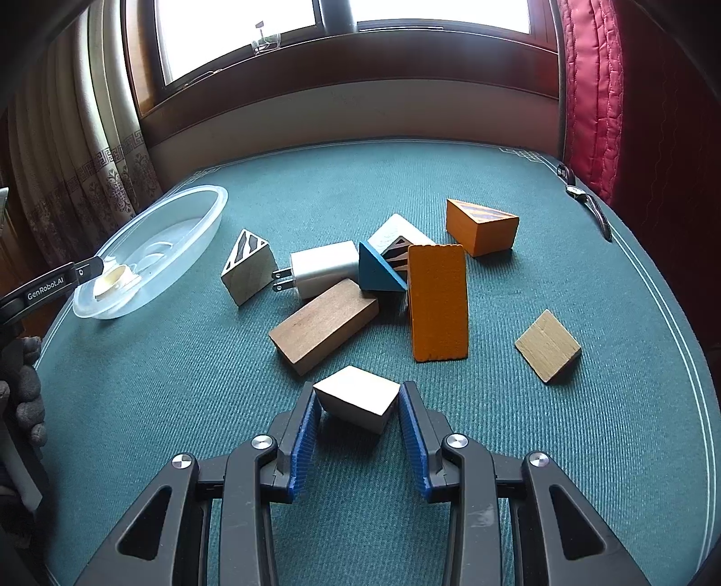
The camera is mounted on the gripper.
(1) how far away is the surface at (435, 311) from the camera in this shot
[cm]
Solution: 13.4
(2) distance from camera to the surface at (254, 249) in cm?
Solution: 17.3
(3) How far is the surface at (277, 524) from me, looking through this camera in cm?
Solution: 9.1
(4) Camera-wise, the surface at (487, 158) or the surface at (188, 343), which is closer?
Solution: surface at (188, 343)
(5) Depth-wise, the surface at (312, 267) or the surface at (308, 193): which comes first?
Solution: surface at (312, 267)
